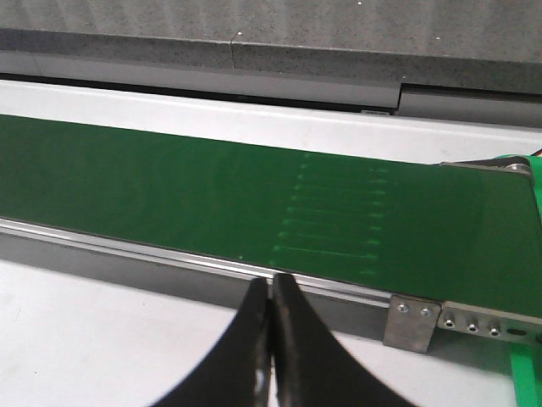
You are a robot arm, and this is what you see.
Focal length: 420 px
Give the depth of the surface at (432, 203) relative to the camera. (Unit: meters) 0.355 m.
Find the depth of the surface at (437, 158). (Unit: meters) 0.503 m.
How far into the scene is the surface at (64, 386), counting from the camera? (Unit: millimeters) 335 mm.
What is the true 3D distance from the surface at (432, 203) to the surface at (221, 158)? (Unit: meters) 0.202 m.
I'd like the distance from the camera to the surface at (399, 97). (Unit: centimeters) 56.7 cm.
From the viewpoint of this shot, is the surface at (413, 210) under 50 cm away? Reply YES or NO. YES.
